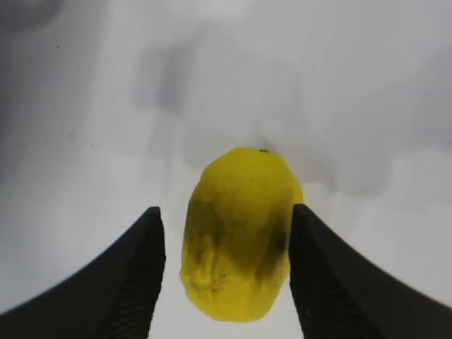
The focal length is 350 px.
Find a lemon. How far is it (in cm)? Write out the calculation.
Location: (234, 271)
Opposite edges: (223, 320), (255, 149)
Size in pixels = √((255 - 223)² + (320 - 149)²) = 174 px
Physical size ≈ 6.2 cm
Distance = focal length · physical size / size in pixels = 350 · 6.2 / 174 = 12.5 cm
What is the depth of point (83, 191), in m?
0.179
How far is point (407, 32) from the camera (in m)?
0.149
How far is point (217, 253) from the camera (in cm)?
11.7
